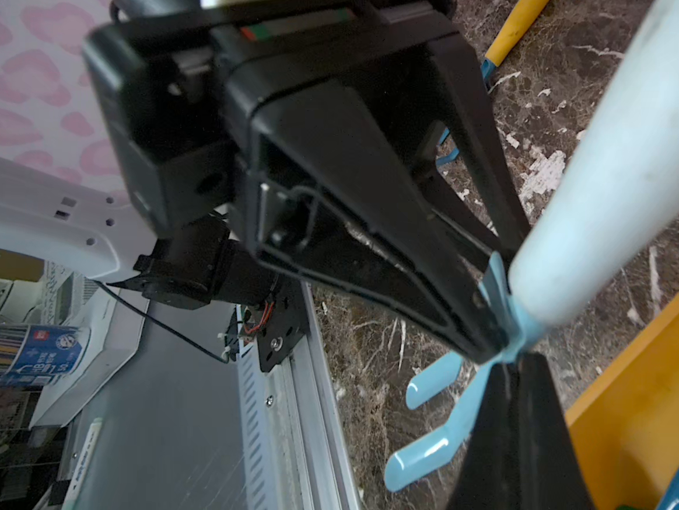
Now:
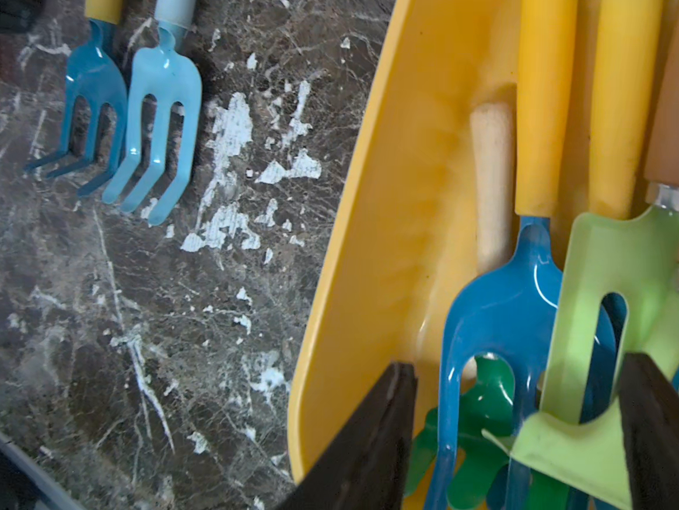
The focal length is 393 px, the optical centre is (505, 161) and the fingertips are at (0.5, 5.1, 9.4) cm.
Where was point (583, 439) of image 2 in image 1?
out of view
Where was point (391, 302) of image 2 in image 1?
[635, 392]
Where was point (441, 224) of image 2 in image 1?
out of view
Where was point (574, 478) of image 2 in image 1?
out of view
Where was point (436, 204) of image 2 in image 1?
out of view
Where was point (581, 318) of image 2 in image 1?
out of view
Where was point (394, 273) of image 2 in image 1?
[651, 372]
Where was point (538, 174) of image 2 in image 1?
out of view
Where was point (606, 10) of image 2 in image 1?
out of view
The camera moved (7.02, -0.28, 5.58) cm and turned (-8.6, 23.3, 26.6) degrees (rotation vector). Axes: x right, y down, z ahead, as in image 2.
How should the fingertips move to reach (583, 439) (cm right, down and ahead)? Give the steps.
In image 1: out of view, so can't triangulate
Depth ≈ 13.2 cm
Right of the camera ≈ 2.6 cm
Down from the camera ≈ 8.7 cm
From the fingertips = (right, down, depth) - fingertips = (2.6, 8.7, 13.2) - (0.5, 5.1, 9.4) = (2.1, 3.6, 3.8) cm
Is that point where the fingertips would close? no
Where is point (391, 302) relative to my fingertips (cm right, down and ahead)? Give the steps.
In image 1: (635, 392)
Lens distortion: small
With the camera's turn undone = (635, 392) rotated by (8.6, -23.3, -26.6) degrees = (537, 269)
Shift in x = 537 - 391 = 146 px
Pixels from centre = 537 - 505 = 32 px
Depth = (focal length * move right - pixels from centre * move ahead) / shift = (393 * 7.02 - 32 * 5.58) / 146 = (2758.86 - 178.56) / 146 = 2580.3 / 146 = 17.7 cm
Right of the camera ≈ -5.2 cm
Down from the camera ≈ 5.9 cm
From the fingertips = (right, down, depth) - fingertips = (-5.2, 5.9, 17.7) - (0.5, 5.1, 9.4) = (-5.7, 0.8, 8.3) cm
Is that point where the fingertips would close? no
